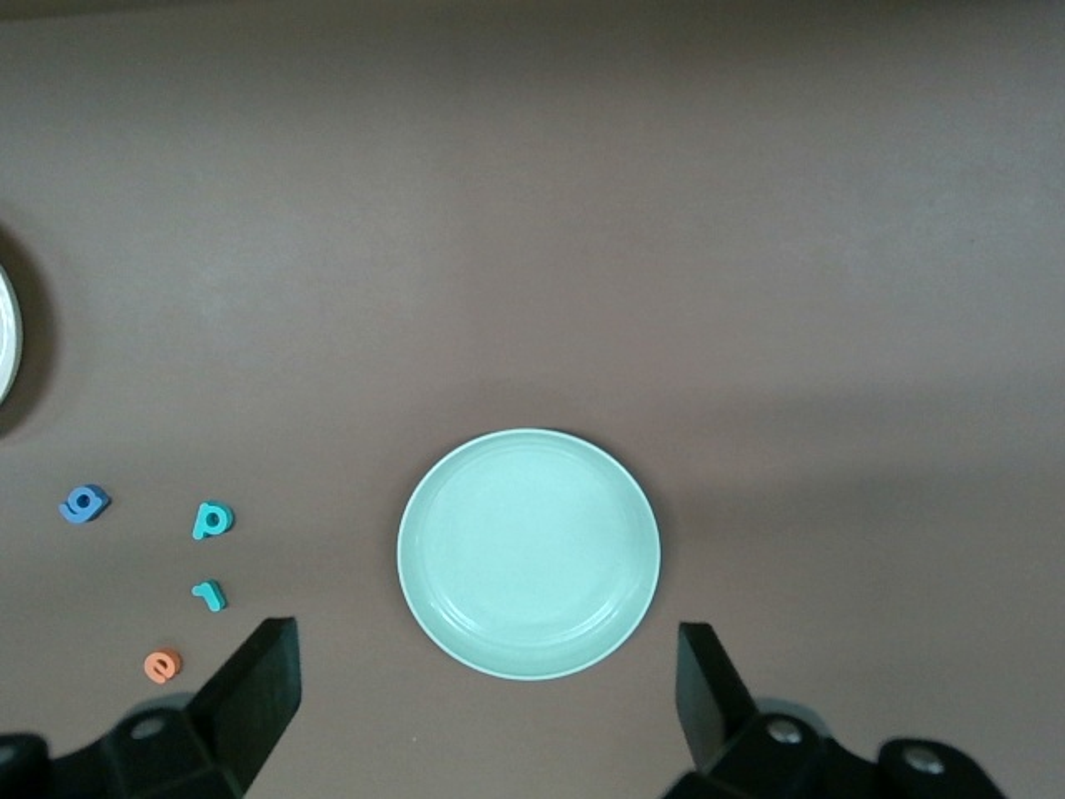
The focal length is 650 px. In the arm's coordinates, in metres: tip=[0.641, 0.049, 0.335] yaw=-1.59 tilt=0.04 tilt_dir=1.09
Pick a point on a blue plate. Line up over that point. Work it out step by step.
Blue plate: at (530, 553)
Spot straight below the gripper: (532, 438)
Offset right in the image ≈ -0.003 m
Offset up in the image ≈ -0.093 m
Image right, in the arm's axes = (cos(yaw), sin(yaw)) = (cos(-1.59), sin(-1.59)) = (-0.019, -1.000)
Image up, in the arm's axes = (-sin(yaw), cos(yaw)) = (1.000, -0.019)
Move = offset right * image right + offset up * image up = -0.003 * (-0.019, -1.000) + (-0.093) * (1.000, -0.019) = (-0.093, 0.005) m
Goal = tip + move = (0.641, 0.049) + (-0.093, 0.005) = (0.548, 0.054) m
Distance to move = sqrt((-0.093)^2 + 0.005^2) = 0.093 m
Lined up to begin with (within 0.02 m)? 0.093 >= 0.02, so no
